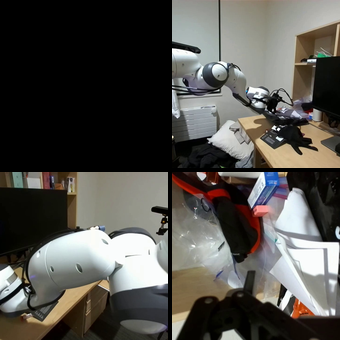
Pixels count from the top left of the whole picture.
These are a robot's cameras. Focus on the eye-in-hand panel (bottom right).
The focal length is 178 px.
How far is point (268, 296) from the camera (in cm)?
41.9
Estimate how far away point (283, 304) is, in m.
0.399
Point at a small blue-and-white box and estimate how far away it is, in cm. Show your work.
Position in the image: (263, 191)
Opposite edges: (254, 185), (272, 195)
Size in the image = sqrt((272 - 254)^2 + (195 - 185)^2) = 21 px
True size: about 4.1 cm
Depth = focal length * true size / size in the image = 178 * 4.1 / 21 = 34.8 cm
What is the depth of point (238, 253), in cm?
40.9
